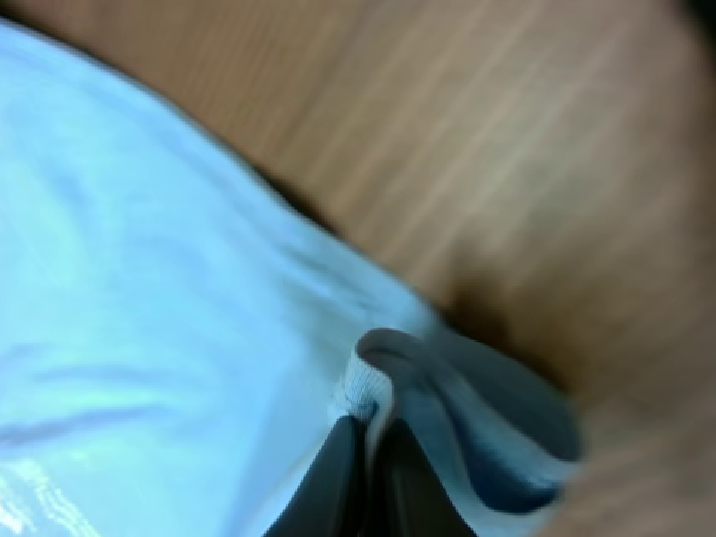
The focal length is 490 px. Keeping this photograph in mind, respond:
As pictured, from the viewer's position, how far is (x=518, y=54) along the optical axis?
0.106 m

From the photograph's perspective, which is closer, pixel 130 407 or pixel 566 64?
pixel 566 64

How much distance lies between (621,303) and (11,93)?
23.5cm

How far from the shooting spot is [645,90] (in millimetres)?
96

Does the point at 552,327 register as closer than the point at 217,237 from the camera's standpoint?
Yes

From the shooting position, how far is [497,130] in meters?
0.113

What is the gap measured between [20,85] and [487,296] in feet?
0.654

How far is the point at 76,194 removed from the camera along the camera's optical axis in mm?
196

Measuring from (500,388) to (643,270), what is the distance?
0.045 m

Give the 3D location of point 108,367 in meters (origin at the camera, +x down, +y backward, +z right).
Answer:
(0.044, -0.218, -0.111)

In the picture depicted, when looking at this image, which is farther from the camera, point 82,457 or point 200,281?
point 82,457

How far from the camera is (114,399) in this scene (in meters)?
0.222

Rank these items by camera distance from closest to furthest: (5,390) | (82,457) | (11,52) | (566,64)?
(566,64), (11,52), (82,457), (5,390)

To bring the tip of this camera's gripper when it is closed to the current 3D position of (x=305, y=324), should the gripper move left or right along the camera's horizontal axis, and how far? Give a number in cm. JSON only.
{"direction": "left", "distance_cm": 1.9}

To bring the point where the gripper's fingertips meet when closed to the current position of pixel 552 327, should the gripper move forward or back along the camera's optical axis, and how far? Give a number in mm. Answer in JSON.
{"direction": "forward", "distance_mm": 24}

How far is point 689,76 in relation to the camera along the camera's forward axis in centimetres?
9.2

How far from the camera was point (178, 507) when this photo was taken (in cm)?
22.1

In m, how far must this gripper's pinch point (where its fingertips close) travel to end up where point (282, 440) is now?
0.091

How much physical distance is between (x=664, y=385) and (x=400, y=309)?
2.63 inches

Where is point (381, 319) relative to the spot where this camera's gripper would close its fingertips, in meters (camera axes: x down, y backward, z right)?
(-0.019, -0.046, 0.005)

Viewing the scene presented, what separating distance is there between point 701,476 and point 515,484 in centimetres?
4.4

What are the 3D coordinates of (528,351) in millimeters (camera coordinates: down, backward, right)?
(21, -123, 44)

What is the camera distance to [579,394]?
0.120 m

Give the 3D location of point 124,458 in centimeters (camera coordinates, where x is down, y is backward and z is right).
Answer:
(9.1, -23.2, -11.1)

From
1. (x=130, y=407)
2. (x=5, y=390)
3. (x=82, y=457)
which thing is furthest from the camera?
(x=5, y=390)

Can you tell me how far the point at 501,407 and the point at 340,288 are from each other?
0.056 meters

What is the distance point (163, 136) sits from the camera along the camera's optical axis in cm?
16.4
